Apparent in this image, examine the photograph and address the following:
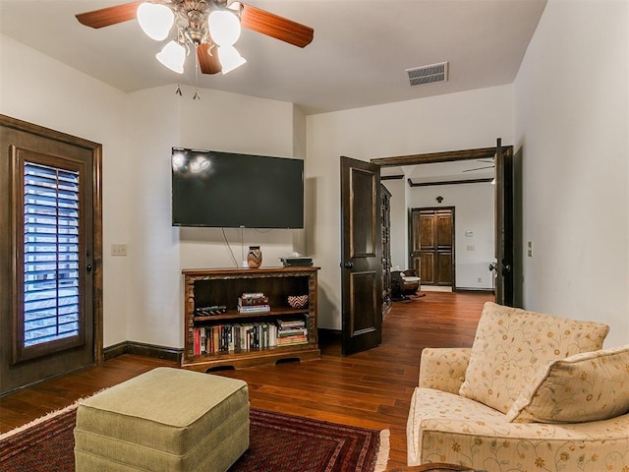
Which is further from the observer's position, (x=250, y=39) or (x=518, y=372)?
(x=250, y=39)

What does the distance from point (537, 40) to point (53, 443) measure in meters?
4.11

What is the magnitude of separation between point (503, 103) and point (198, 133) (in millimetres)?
3167

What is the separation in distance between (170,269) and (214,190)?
0.91 m

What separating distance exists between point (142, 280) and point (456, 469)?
344cm

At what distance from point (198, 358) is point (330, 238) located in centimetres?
198

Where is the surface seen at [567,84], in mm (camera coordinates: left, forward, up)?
(-1417, 1911, 850)

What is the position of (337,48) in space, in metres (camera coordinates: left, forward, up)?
(-0.19, 2.81, 1.54)

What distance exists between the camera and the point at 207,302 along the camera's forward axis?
3490mm

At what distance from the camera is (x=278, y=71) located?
10.4ft

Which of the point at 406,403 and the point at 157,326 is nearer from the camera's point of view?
the point at 406,403

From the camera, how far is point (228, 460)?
1658 mm

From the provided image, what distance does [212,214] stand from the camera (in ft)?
10.9

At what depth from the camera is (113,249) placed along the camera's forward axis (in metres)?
3.47

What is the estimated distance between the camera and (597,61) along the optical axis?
1548 millimetres

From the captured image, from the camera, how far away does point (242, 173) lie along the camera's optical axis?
11.3 feet

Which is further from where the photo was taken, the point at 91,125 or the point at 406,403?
the point at 91,125

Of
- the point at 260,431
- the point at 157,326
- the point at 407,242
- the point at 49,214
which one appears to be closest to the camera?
the point at 260,431

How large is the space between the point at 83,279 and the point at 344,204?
8.53 ft

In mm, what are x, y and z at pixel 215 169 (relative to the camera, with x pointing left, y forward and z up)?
(965, 3336, 648)

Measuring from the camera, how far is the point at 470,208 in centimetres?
851

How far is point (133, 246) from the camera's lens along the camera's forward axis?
356 centimetres

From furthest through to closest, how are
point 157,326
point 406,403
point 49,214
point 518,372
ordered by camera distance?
point 157,326 → point 49,214 → point 406,403 → point 518,372
